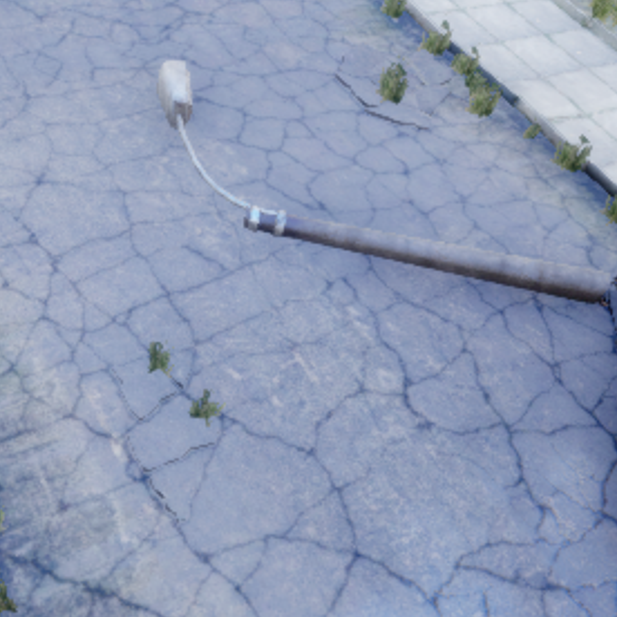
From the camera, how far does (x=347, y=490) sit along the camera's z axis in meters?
6.12

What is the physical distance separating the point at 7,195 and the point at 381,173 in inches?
177

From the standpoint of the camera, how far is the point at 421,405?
698cm

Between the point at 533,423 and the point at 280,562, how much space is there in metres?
3.03

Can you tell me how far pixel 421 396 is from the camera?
7055 mm

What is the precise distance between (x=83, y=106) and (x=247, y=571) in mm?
6188

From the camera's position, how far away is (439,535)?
19.8 feet

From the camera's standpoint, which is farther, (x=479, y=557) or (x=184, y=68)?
(x=184, y=68)

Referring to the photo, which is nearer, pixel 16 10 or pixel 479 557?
pixel 479 557

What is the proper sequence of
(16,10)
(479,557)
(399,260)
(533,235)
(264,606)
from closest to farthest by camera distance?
(264,606), (479,557), (399,260), (533,235), (16,10)

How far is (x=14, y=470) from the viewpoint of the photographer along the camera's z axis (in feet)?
17.9

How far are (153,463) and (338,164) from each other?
493 centimetres

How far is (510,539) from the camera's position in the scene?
6190mm

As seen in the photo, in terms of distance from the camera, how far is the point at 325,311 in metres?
7.53

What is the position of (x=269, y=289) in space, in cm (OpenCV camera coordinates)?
(-45, -14, 756)

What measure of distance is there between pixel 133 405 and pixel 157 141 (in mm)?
3888

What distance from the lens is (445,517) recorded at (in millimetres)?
6185

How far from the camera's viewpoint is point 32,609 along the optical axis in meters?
4.76

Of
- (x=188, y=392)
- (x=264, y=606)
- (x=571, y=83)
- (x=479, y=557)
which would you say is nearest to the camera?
(x=264, y=606)

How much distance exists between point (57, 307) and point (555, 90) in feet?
27.9

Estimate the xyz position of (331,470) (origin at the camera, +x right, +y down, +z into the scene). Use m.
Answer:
(0.18, 1.46, 6.22)

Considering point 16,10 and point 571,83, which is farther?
point 571,83

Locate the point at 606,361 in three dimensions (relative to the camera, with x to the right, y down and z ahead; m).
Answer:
(3.12, 0.64, 8.02)
